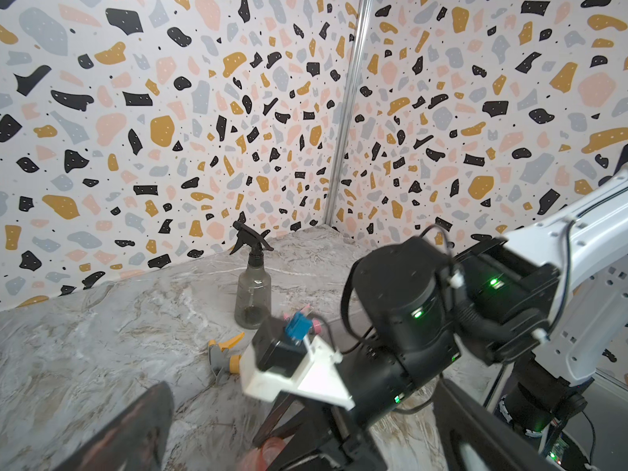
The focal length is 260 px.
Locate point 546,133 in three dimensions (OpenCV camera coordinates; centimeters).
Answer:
(53.7, -22.0, 64.0)

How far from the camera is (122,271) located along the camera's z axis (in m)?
0.655

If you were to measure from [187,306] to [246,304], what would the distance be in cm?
15.7

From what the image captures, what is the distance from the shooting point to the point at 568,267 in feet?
0.761

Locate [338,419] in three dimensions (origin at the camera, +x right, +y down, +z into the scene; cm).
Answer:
(1.9, 13.7, 20.4)

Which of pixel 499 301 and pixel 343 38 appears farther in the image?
pixel 343 38

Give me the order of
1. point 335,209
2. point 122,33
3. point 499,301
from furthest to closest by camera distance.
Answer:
point 335,209
point 122,33
point 499,301

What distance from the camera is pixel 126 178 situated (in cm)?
58.8

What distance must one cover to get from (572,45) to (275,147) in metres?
0.719

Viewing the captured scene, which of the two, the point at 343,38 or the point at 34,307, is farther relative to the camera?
the point at 343,38

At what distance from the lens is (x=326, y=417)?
211 mm

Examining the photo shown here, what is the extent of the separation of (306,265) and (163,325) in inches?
16.38

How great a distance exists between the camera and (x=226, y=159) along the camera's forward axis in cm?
74.3

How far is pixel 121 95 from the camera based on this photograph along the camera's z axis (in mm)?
531

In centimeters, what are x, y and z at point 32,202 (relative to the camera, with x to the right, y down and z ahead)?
(-54.6, -6.0, 49.1)

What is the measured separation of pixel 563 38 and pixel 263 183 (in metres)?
0.779

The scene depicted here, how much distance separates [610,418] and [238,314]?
778 millimetres

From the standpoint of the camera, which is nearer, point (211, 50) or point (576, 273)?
point (576, 273)

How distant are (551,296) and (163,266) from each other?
80.5 centimetres

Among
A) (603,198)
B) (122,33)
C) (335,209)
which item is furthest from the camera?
(335,209)

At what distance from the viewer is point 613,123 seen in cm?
56.7

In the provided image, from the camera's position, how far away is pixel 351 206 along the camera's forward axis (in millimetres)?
1070

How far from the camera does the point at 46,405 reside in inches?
14.73
